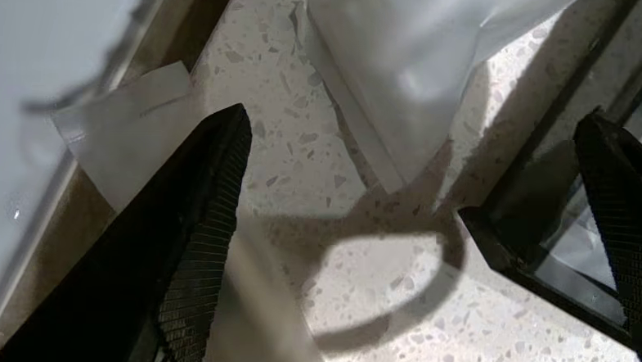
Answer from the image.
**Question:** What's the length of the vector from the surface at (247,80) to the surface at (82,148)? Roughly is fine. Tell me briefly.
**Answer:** Roughly 5 cm in a straight line.

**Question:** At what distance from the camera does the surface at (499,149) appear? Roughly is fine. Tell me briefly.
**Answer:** I'd estimate 19 cm.

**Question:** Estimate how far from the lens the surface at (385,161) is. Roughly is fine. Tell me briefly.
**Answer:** Depth: 18 cm.

